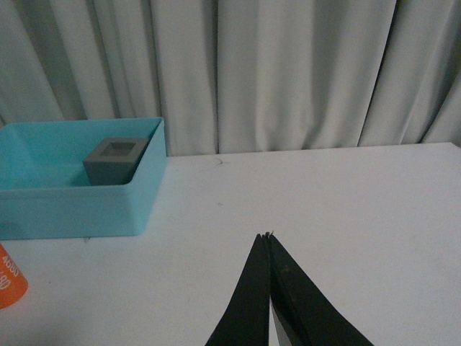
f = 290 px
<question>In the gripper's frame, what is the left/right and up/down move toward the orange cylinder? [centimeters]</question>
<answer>left 27.4cm, then down 21.7cm</answer>
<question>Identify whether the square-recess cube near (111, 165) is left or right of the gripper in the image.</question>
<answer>left</answer>
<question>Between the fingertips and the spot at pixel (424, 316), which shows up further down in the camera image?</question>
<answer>the spot at pixel (424, 316)</answer>
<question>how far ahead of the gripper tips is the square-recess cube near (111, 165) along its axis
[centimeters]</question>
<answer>34.5cm</answer>
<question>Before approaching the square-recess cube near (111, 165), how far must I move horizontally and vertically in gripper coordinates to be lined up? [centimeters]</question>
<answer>left 20.8cm, then down 15.3cm</answer>
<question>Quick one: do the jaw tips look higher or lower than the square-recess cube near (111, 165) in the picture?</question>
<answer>lower</answer>
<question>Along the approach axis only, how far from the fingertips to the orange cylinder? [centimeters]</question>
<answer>15.9cm</answer>
